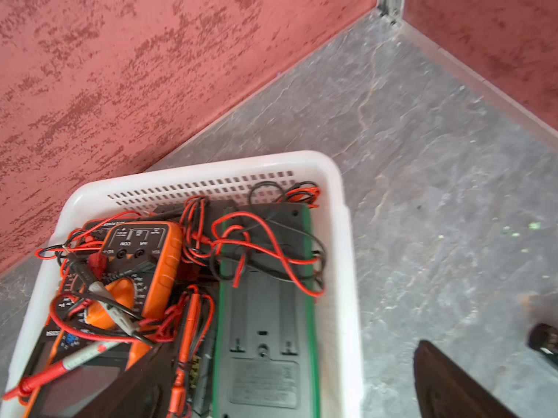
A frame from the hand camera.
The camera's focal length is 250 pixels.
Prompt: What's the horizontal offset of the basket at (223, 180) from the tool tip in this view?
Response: left by 3.0 inches

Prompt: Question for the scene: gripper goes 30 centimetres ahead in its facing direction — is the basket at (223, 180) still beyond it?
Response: no

